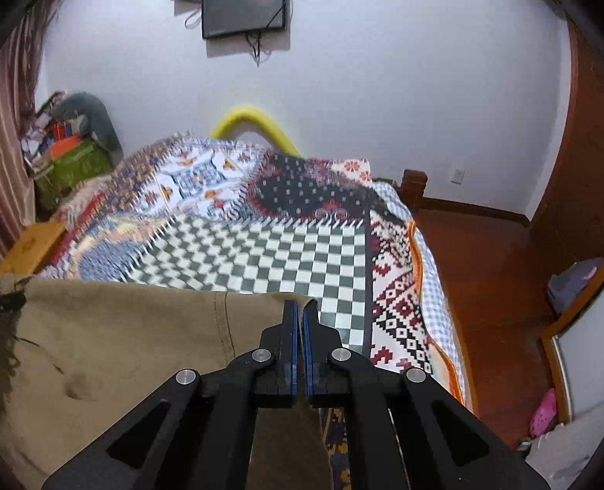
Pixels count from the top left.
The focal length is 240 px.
[request] Check whether the distance from the camera to point (448,340) exceeds 400mm. (Y/N)
[reply] N
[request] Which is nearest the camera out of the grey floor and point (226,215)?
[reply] Not in this picture
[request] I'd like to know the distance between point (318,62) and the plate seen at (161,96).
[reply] Not found
